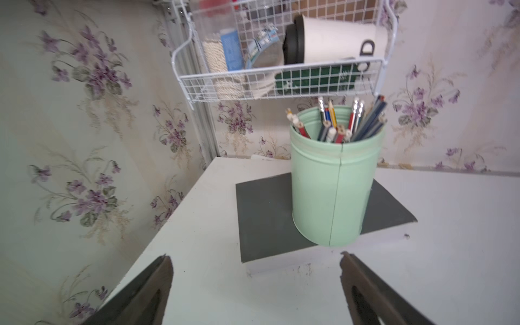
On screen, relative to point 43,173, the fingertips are lower.
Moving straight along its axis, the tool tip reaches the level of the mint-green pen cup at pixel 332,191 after 10.6 centimetres.
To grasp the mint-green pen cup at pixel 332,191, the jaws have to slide right.
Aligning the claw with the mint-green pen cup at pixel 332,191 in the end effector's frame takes 8.5 centimetres to the right and 3.4 centimetres down.
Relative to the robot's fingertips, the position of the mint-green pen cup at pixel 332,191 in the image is higher.
